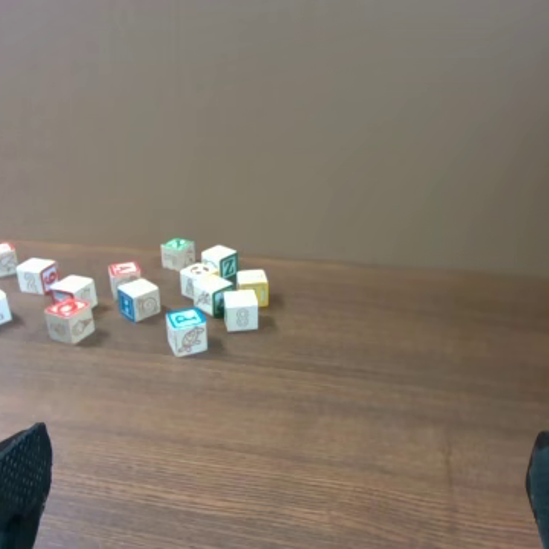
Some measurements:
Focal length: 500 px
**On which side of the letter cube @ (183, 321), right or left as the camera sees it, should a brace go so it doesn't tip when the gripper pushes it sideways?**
Left.

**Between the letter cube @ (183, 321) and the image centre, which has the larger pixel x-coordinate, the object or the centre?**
The centre.

